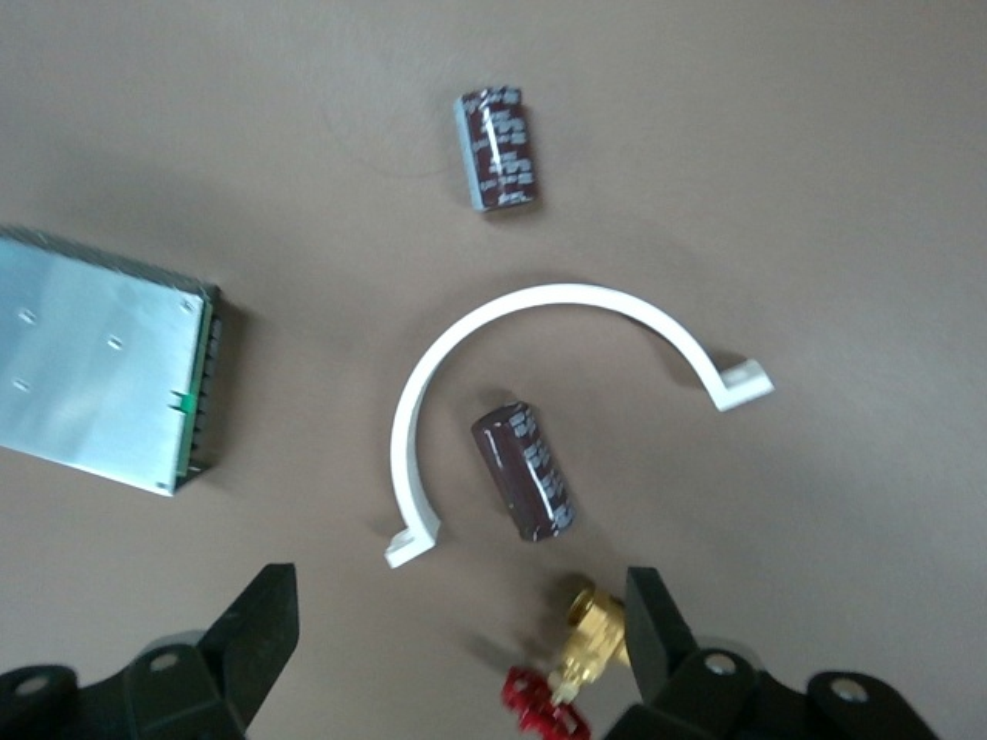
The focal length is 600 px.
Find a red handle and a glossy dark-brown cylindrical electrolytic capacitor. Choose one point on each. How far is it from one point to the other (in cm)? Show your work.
Red handle: pixel (526, 694), depth: about 29.8 cm
Glossy dark-brown cylindrical electrolytic capacitor: pixel (509, 438), depth: about 27.1 cm
Offset across the image: about 13.2 cm
Depth offset = 29.8 - 27.1 = 2.7 cm
Total distance = sqrt(offset across the image^2 + depth offset^2) = sqrt(13.2^2 + 2.7^2) = 13.5 cm
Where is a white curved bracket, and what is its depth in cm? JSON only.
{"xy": [734, 386], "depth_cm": 26.2}
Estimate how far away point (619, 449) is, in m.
0.29
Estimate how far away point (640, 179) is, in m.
0.27
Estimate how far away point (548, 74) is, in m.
0.26
